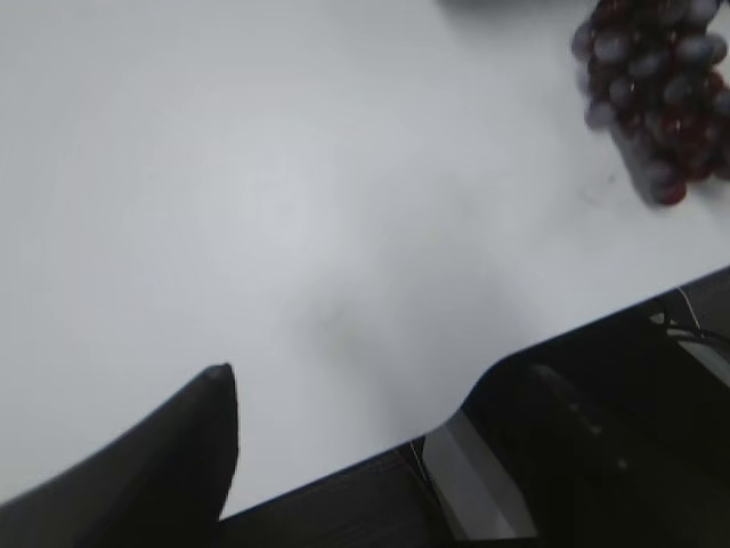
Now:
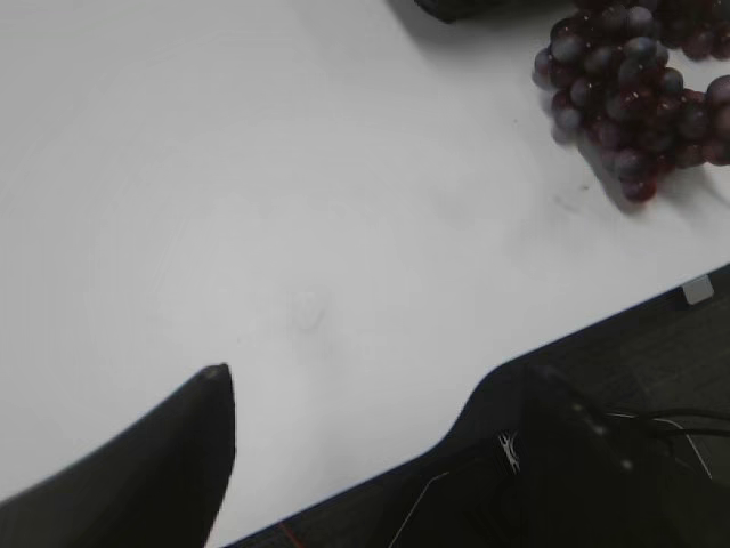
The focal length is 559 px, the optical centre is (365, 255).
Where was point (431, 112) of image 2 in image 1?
[455, 90]
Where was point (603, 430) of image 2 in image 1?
on the gripper
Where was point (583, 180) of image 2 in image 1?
[611, 171]
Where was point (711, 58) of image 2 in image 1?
out of view
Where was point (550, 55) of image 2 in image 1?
[592, 32]
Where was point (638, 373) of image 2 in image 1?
hidden
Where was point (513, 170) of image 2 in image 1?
[540, 160]
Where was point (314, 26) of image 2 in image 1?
out of view
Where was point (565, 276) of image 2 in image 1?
[583, 278]
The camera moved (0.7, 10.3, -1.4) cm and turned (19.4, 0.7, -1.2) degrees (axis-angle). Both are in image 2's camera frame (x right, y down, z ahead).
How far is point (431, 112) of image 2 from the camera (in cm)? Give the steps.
Same point in image 1: (455, 90)
Lens distortion: small
With the camera's turn undone = (455, 90) rotated by (-19.4, -0.7, 1.2) degrees = (446, 286)
Parallax in y = 286 - 112 = 174 px
Pixels from centre = 286 - 255 = 31 px
Depth = (focal length × move down - pixels from centre × move ahead) / parallax = (559 × 10.3 - 31 × (-1.4)) / 174 = (5757.7 - (-43.4)) / 174 = 5801.1 / 174 = 33.3 cm
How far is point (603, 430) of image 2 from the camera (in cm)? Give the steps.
Same point in image 1: it moves with the camera, so can't triangulate
Depth ≈ 9.1 cm
